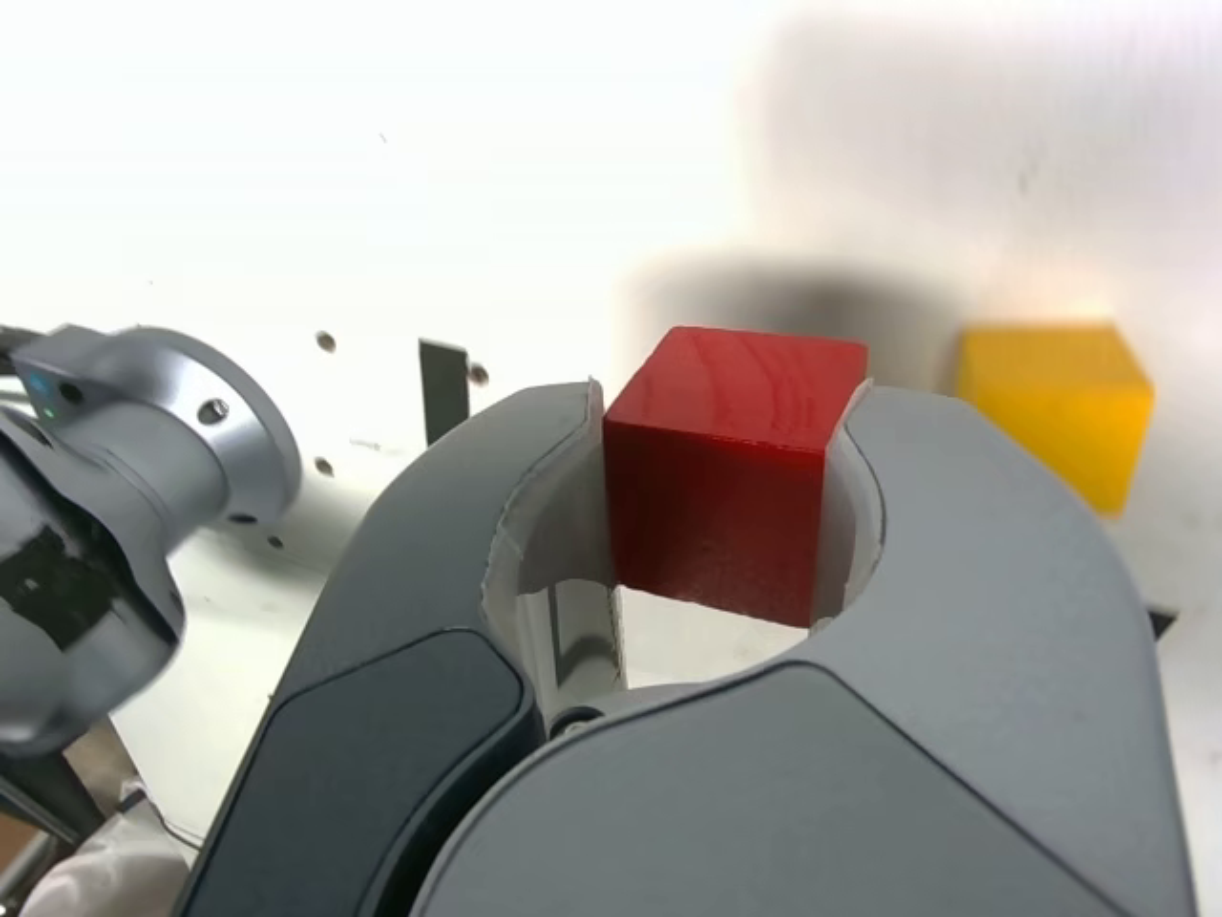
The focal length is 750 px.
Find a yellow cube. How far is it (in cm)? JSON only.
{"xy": [1056, 404], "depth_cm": 18.9}
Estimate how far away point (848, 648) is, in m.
0.065
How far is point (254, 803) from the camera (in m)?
0.062
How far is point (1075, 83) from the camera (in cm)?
18.2
